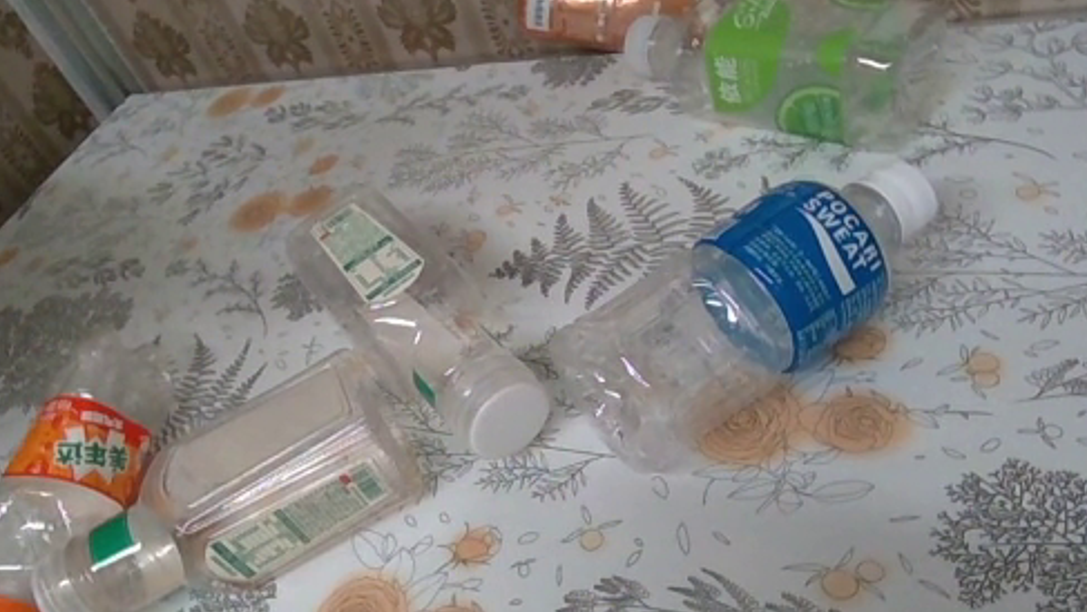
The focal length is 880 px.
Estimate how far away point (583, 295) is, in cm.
42.4
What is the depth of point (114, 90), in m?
0.830
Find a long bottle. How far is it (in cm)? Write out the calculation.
Location: (396, 291)
Opposite edges: (378, 366), (476, 285)
Size in the image = sqrt((476 - 378)**2 + (366 - 285)**2) = 127 px
Physical size ~ 5.7 cm
Depth = focal length * physical size / size in the image = 880 * 5.7 / 127 = 39.5 cm
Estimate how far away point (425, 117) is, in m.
0.584
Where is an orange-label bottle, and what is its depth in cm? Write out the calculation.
Location: (83, 443)
Opposite edges: (72, 481), (92, 401)
Size in the image = sqrt((92 - 72)**2 + (481 - 401)**2) = 82 px
Physical size ~ 3.9 cm
Depth = focal length * physical size / size in the image = 880 * 3.9 / 82 = 41.9 cm
